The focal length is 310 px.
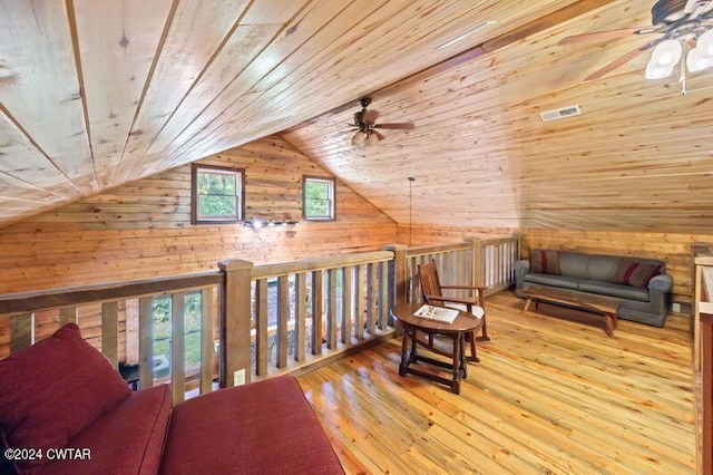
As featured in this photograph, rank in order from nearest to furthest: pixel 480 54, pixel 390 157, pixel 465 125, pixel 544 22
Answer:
pixel 544 22 → pixel 480 54 → pixel 465 125 → pixel 390 157

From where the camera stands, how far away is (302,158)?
20.4 feet

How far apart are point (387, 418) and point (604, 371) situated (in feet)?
6.74

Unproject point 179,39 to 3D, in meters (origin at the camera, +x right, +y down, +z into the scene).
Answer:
(-0.41, -0.46, 0.71)

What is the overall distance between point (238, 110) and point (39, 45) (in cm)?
120

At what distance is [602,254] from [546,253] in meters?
0.74

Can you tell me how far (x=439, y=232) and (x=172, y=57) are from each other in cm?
666

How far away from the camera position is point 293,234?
20.2 ft

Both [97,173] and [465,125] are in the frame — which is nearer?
[97,173]

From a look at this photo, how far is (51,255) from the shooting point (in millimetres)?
4086

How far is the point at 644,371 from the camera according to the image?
106 inches

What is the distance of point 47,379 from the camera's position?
3.56ft

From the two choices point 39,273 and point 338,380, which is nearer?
point 338,380

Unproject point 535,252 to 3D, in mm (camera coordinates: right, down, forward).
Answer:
(2975, 250, 5109)

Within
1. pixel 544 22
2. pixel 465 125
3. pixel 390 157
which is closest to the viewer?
pixel 544 22

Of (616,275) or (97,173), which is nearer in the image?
(97,173)

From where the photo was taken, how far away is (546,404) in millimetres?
2223

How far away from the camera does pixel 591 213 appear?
4449 millimetres

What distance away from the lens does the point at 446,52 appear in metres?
2.38

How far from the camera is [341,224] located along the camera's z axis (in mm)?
6891

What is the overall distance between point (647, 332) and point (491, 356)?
2166 mm

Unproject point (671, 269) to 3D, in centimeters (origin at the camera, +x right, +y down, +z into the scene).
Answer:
(432, 44, 422)

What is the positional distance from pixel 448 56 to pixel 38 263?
5459mm
